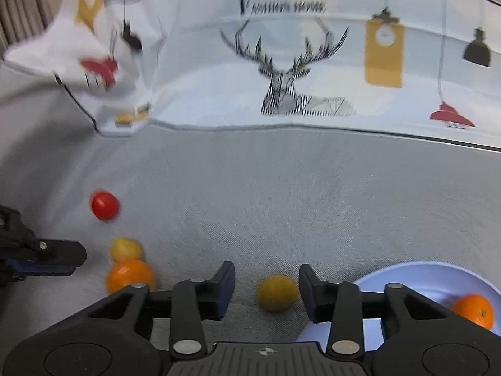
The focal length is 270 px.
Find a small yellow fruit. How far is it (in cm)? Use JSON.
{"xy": [276, 295], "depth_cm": 18.2}
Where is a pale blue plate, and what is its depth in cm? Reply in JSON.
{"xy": [442, 282], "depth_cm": 16.9}
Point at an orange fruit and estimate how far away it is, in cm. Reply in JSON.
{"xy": [130, 270], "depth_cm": 18.1}
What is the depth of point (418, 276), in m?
0.173
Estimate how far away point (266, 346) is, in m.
0.059
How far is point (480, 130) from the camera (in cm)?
29.5
